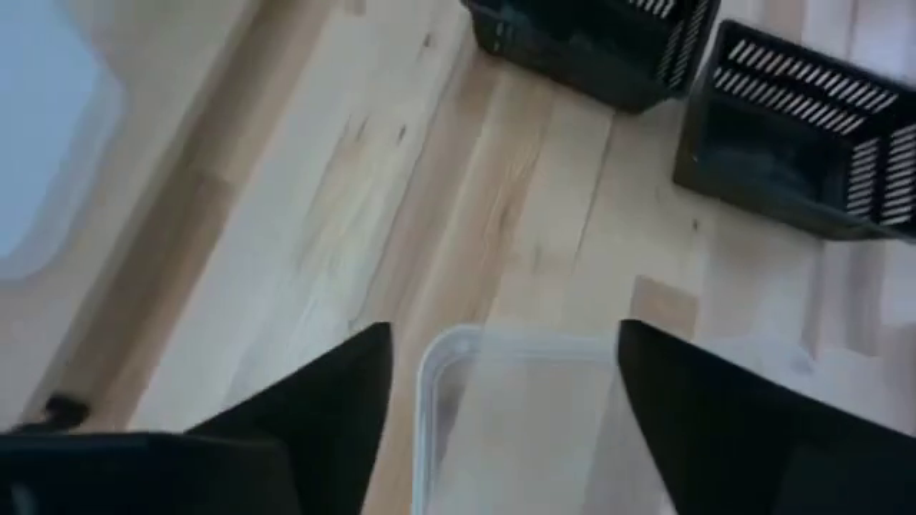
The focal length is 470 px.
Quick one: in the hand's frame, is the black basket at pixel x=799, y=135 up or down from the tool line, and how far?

The gripper should go 2.7 cm up.

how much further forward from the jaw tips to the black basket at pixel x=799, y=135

27.3 cm more.

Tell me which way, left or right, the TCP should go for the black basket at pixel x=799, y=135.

Pretty sure it's right.

